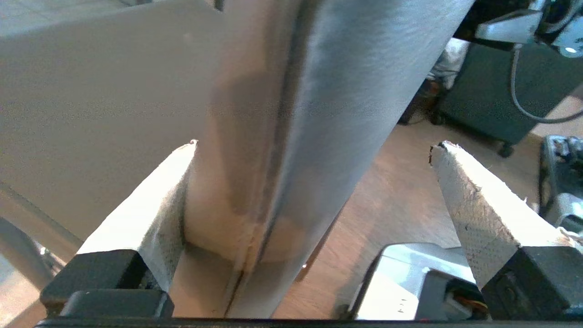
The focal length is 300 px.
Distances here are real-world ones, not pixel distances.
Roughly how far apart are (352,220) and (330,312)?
1.072ft

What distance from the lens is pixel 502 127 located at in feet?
4.512

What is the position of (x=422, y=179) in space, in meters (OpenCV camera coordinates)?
(0.546, 0.050, 1.241)

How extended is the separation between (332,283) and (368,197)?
383 mm

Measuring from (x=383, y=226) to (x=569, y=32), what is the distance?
30.98 inches

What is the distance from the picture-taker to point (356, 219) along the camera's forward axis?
102.1 cm

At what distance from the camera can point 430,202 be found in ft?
3.819

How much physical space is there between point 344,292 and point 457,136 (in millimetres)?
1098

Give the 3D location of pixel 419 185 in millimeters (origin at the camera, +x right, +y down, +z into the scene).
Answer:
(524, 73, 1216)

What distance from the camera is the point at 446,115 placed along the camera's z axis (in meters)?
1.442

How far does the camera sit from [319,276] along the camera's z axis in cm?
84.7

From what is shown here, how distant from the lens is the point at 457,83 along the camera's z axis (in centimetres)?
132.2

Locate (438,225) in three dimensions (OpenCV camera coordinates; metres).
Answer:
(0.543, 0.216, 1.092)

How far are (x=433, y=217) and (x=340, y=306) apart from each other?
544 mm

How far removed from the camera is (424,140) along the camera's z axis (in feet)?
4.663

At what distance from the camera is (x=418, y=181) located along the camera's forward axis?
1.225 meters

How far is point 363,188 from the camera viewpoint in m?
1.127
